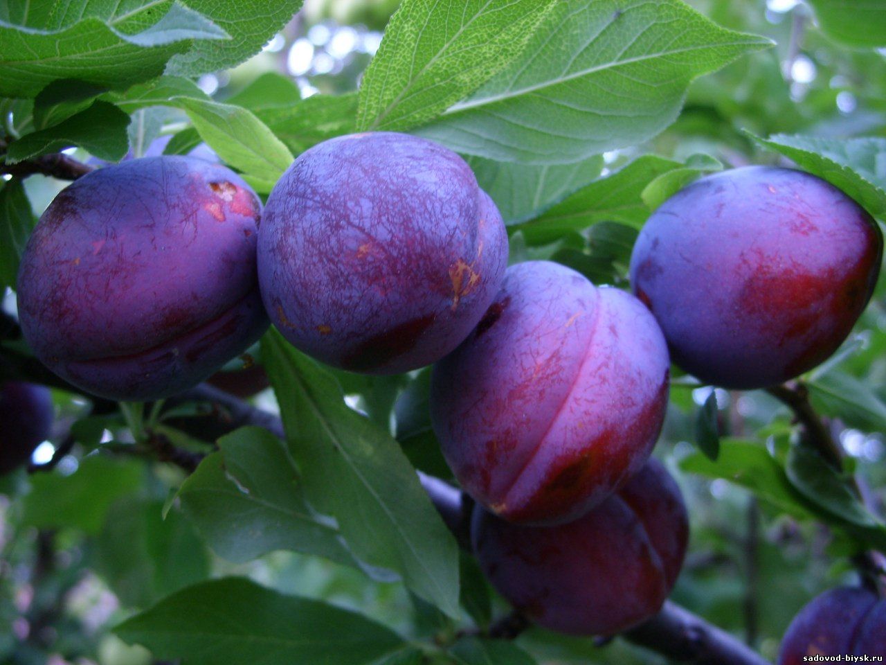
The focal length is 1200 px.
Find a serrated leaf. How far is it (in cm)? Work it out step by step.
Pixel: (363, 478)
Endpoints: (264, 337), (455, 614)
Apparent size = sqrt((455 - 264)^2 + (614 - 337)^2) = 336 px
Real size: about 6.1 cm
Distance from the camera = focal length * real size / apparent size = 1200 * 6.1 / 336 = 21.8 cm
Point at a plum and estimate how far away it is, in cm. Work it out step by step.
Pixel: (551, 395)
Endpoints: (493, 510), (606, 289)
Apparent size = sqrt((606 - 493)^2 + (510 - 289)^2) = 248 px
Real size: about 4.0 cm
Distance from the camera = focal length * real size / apparent size = 1200 * 4.0 / 248 = 19.4 cm
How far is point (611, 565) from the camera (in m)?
0.228
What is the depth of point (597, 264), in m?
0.229
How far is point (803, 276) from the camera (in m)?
0.195
